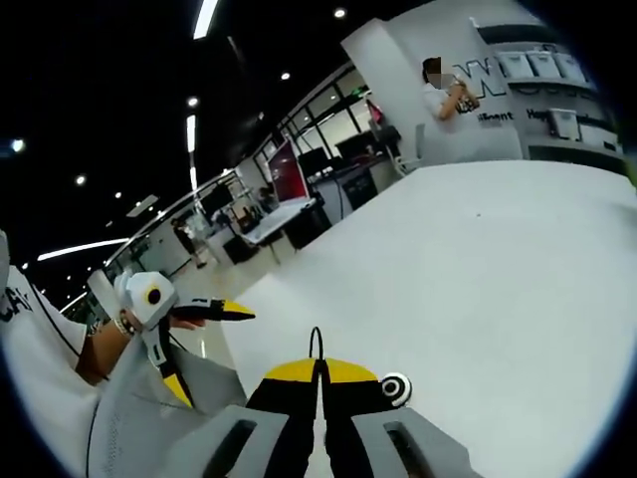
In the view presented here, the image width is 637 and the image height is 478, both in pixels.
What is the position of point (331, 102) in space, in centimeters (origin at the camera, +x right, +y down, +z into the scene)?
(17.6, -241.3, 273.6)

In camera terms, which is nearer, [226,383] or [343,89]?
[226,383]

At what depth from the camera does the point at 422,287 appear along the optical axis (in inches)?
11.87

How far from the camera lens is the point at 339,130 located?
2.945 meters

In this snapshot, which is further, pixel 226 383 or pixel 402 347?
pixel 226 383

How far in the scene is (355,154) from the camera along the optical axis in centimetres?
246.9

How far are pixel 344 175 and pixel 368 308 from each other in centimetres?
176.8

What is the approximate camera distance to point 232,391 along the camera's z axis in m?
0.266

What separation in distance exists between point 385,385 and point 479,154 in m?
1.732

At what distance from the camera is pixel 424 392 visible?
167mm

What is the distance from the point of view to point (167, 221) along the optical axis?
147.53 inches

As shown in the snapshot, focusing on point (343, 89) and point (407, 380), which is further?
point (343, 89)

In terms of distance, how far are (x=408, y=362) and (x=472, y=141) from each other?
5.640 ft

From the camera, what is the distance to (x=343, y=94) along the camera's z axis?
8.201ft

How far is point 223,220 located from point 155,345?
3.205m

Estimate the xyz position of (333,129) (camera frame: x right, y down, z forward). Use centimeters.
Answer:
(21.3, -201.1, 301.7)

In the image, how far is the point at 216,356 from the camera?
1.496 meters
